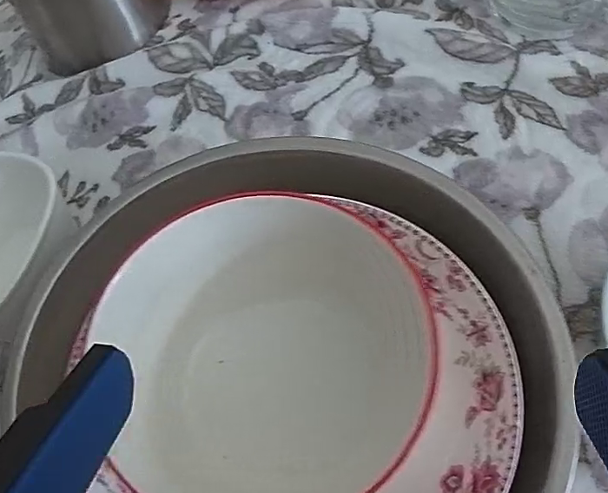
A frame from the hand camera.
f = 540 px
* **Distance (the metal pan located at column 521, row 266, the spot at column 573, row 88) (metres):** 0.169
* **range to the spot at column 499, row 21 (metres):** 0.336
* **depth order the spot at column 260, row 73 vs the spot at column 46, row 264 - farther:** spot at column 260, row 73
